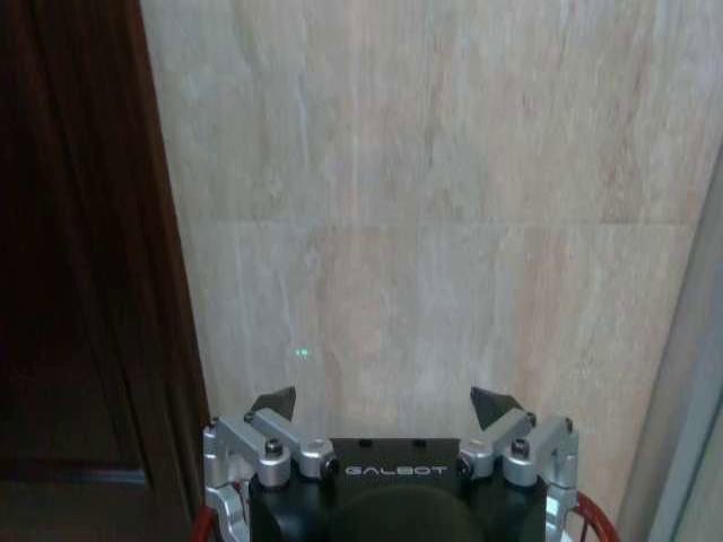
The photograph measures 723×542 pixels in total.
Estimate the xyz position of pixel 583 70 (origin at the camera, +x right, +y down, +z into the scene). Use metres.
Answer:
(0.182, -0.129, 0.303)

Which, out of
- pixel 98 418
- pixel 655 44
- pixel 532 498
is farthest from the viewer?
pixel 98 418

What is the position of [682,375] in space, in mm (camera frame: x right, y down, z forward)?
(300, 70, 343)

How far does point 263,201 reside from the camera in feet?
1.158

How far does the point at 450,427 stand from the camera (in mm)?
416

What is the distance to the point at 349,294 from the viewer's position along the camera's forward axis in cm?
37.6

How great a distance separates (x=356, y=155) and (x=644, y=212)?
0.875 feet

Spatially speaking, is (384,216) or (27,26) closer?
(384,216)

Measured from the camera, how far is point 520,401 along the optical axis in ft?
1.311

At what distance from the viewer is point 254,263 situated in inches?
14.70

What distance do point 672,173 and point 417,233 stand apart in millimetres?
227

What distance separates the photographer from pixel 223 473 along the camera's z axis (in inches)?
5.79

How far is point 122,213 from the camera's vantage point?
34.5 cm

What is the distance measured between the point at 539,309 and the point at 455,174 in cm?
13.7

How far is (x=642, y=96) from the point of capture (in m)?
0.306

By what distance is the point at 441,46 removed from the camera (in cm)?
30.4

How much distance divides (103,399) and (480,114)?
2.068 feet

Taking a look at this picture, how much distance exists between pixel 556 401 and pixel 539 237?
14.6cm

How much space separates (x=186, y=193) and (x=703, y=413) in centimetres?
51.5

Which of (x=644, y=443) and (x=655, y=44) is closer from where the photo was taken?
(x=655, y=44)

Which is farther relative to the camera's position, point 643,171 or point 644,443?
point 644,443

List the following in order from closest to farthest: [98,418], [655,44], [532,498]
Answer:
[532,498] < [655,44] < [98,418]

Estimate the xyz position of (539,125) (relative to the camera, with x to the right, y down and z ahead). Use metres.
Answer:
(0.152, -0.098, 0.317)
